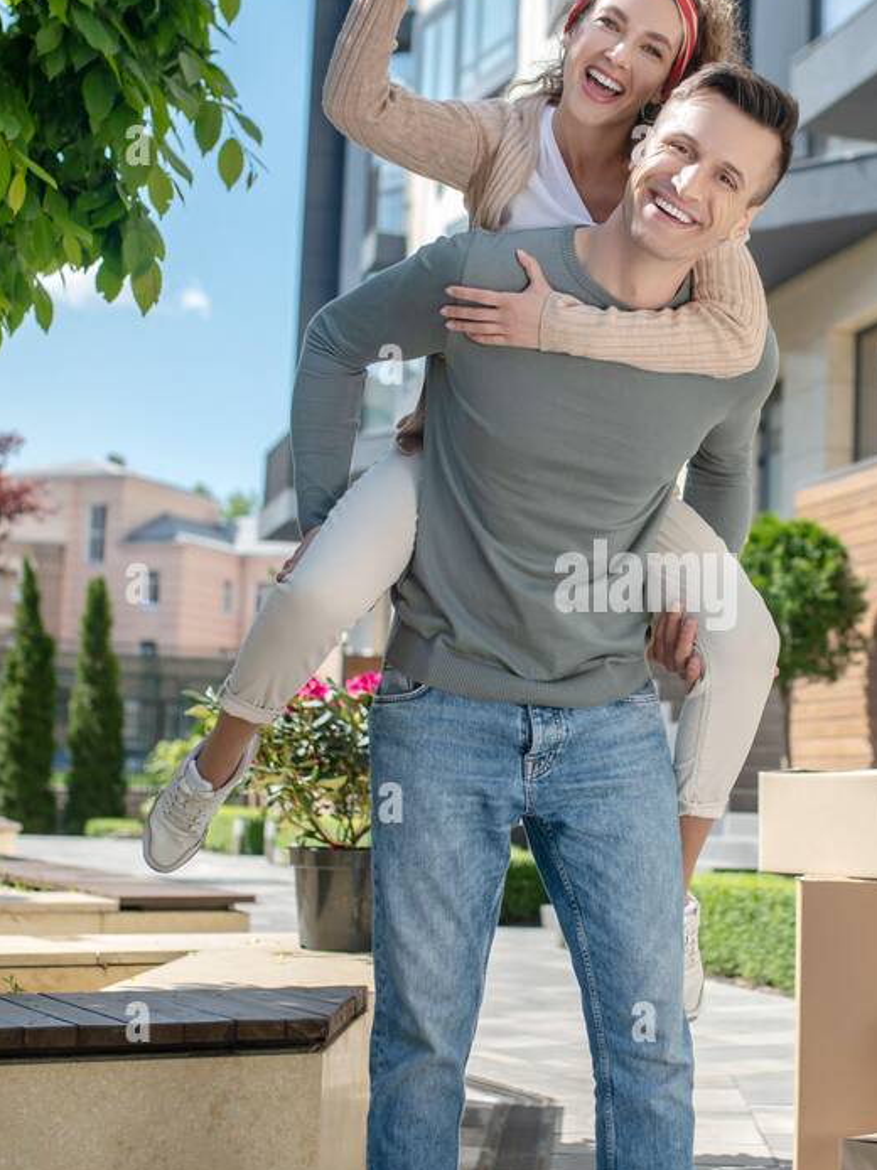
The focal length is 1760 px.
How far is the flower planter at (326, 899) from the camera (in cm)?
483.2
